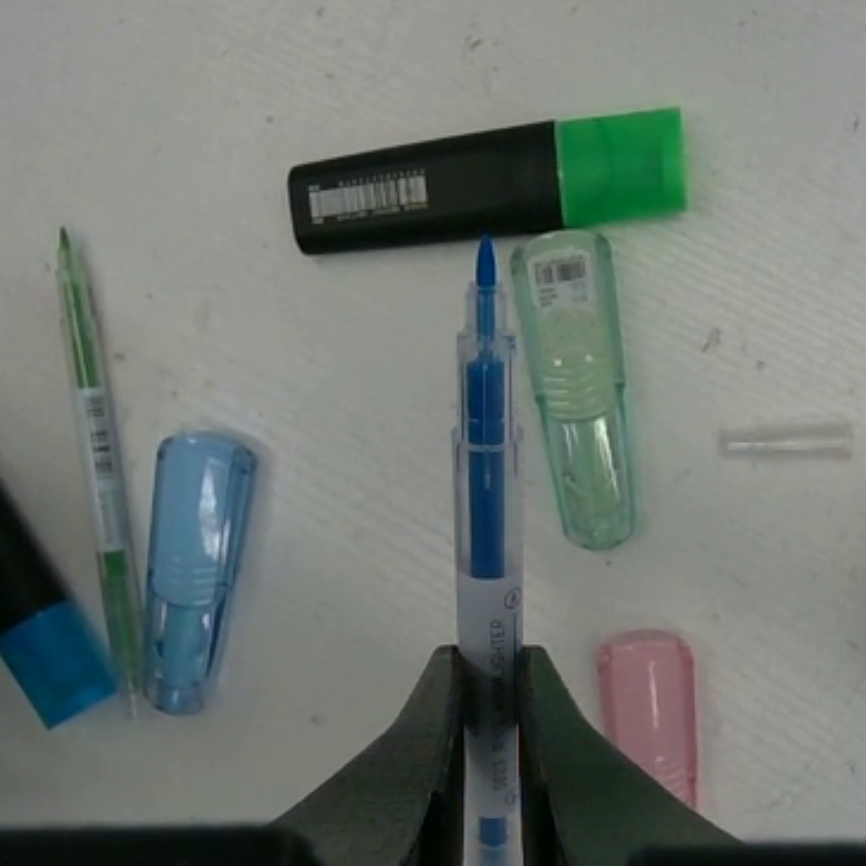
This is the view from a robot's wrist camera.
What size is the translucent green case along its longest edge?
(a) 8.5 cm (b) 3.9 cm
(a)
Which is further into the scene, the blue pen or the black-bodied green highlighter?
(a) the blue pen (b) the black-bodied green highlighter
(b)
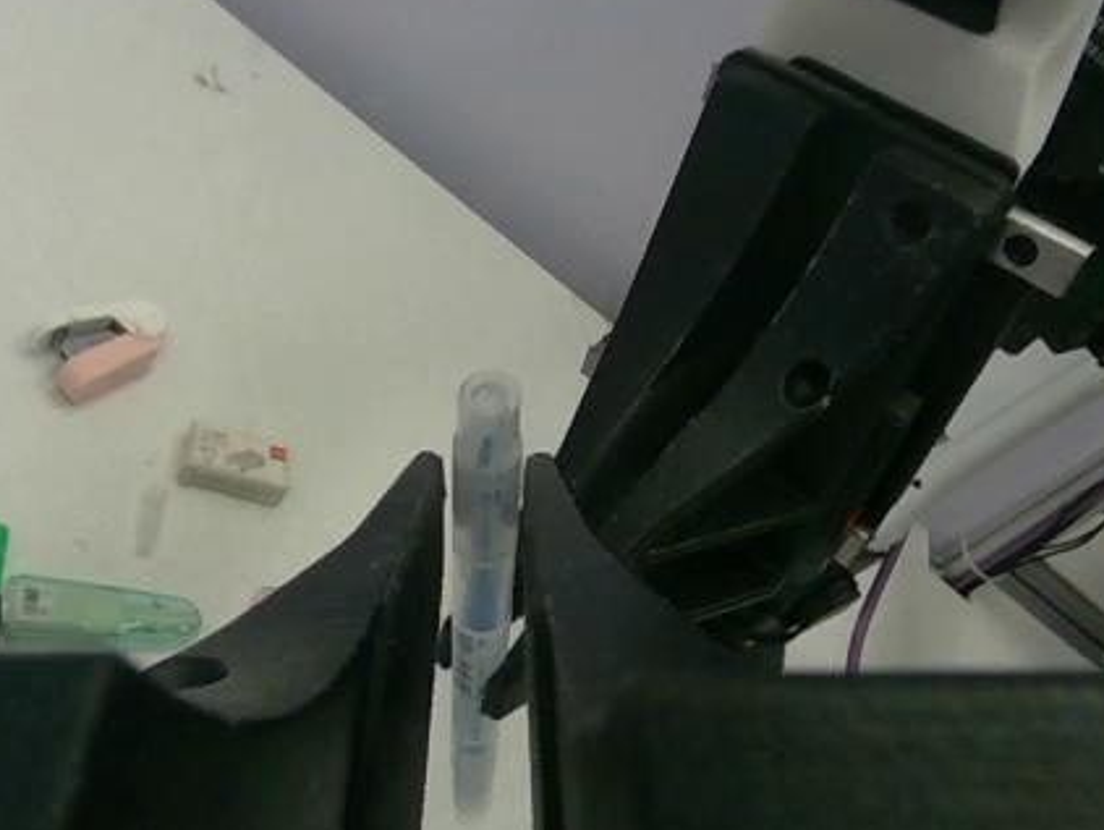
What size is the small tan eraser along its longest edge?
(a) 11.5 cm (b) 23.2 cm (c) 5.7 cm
(c)
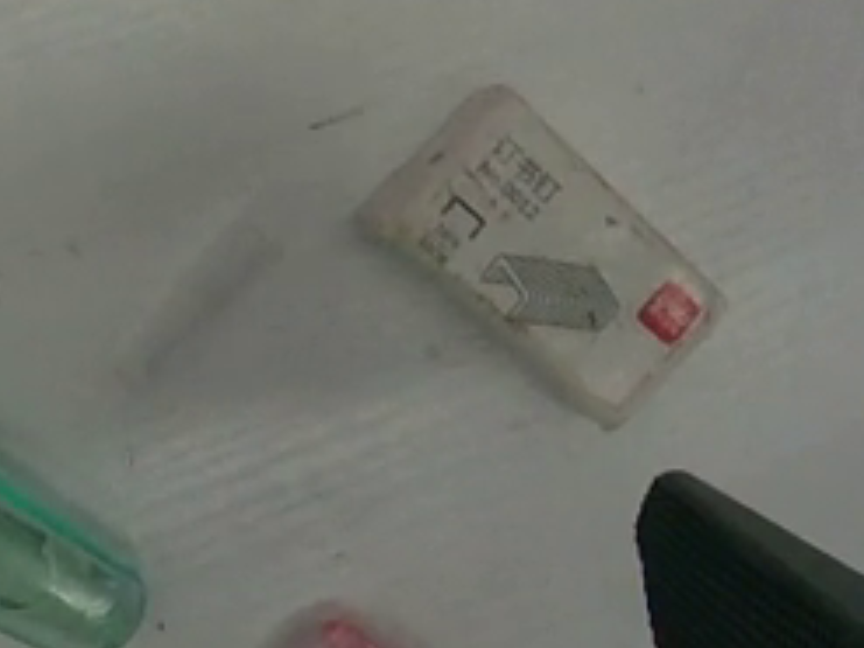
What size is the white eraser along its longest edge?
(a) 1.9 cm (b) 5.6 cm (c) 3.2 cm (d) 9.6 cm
(b)
